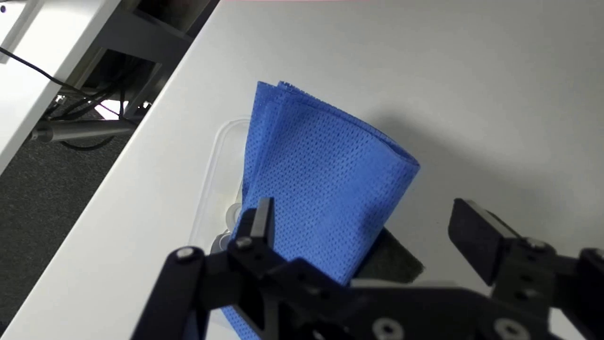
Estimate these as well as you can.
The extra depth of the point at column 211, row 107 over the point at column 178, row 281 is 0.21 m.
The distance from the camera to the point at column 54, row 17 is 0.47 m.
The z-distance from the camera to the point at column 407, row 181 is 0.18 m.
Taking depth into account, the point at column 245, row 100 and the point at column 289, row 209 are 0.11 m apart.
